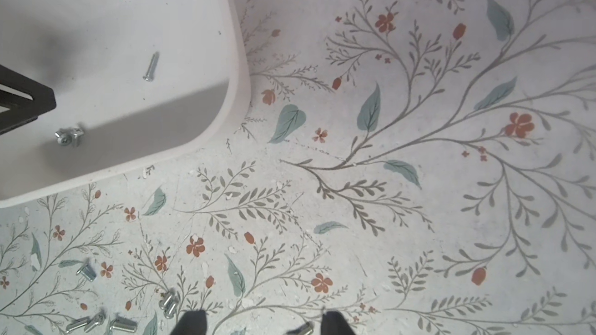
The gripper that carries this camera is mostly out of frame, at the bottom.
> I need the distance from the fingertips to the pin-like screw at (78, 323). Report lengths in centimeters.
27.3
